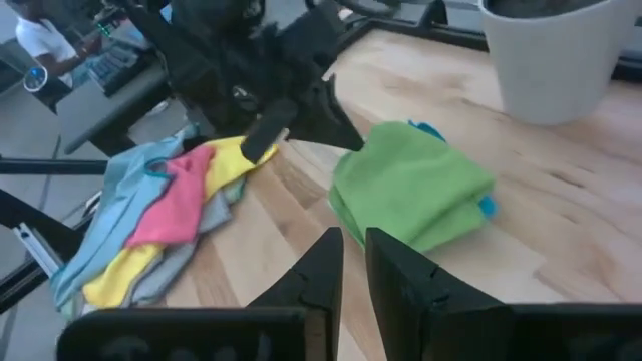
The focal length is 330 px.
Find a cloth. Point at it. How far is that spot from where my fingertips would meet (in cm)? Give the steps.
Where the fingertips would meet: pixel (353, 237), depth ≈ 10.9 cm
Cloth: pixel (408, 190), depth ≈ 34.0 cm
Ahead = object depth - fingertip depth = 34.0 - 10.9 = 23.1 cm
Right of the fingertips ≈ 8.1 cm
Down from the fingertips ≈ -1.0 cm
Distance = √(ahead² + right² + down²) = √(23.1² + 8.1² + (-1.0)²) = 24.5 cm
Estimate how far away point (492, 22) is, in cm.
30.7
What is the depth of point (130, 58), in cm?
100.6
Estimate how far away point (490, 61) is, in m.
0.473
